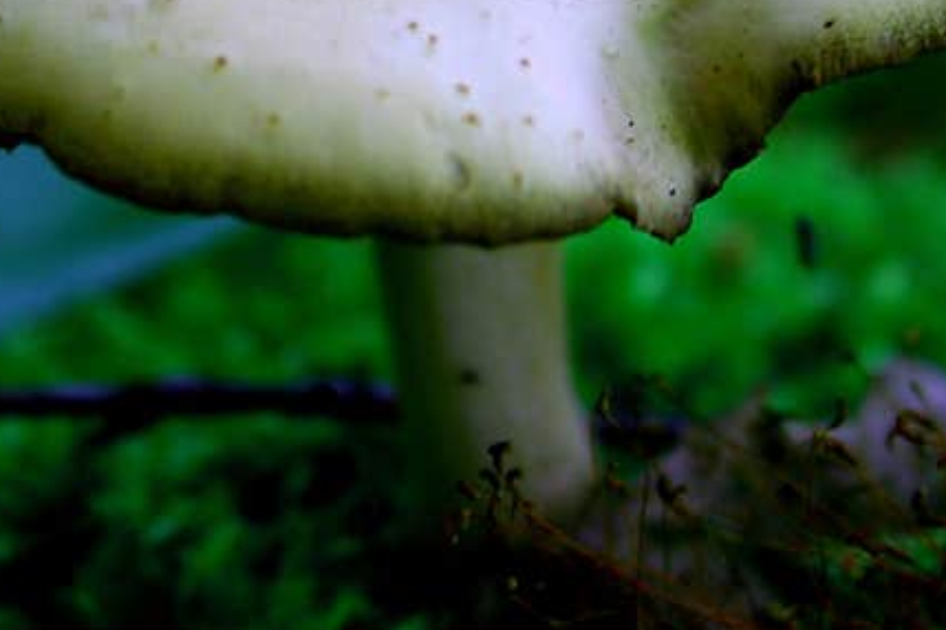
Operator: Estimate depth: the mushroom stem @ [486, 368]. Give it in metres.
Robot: 0.148m
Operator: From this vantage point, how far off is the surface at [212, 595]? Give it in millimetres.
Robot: 154mm
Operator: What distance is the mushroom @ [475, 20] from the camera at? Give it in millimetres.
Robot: 121mm
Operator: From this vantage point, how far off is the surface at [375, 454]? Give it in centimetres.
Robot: 16.6cm
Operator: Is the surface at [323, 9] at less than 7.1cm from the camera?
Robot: No
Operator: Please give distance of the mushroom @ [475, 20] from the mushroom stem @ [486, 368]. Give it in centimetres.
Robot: 3.6cm
